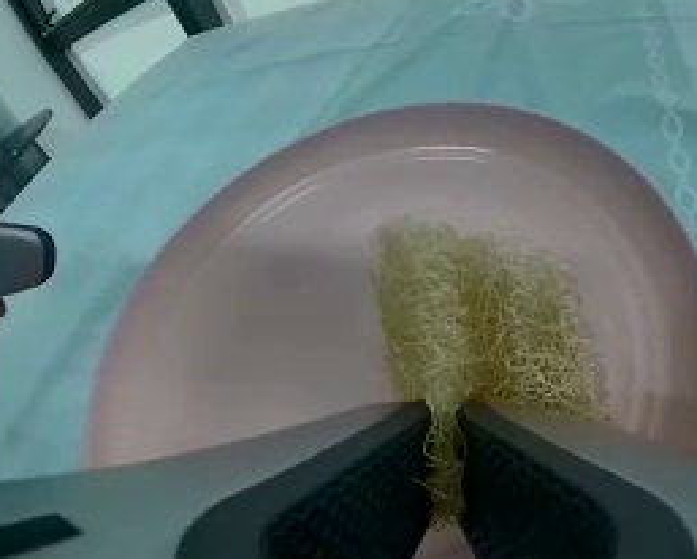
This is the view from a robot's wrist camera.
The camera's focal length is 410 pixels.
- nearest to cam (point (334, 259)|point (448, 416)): point (448, 416)
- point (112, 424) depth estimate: 0.18 m
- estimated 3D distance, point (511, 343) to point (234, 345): 0.14 m
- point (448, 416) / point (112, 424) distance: 0.16 m
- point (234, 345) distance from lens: 0.21 m
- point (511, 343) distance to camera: 0.11 m
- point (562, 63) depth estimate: 0.24 m
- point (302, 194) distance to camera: 0.24 m
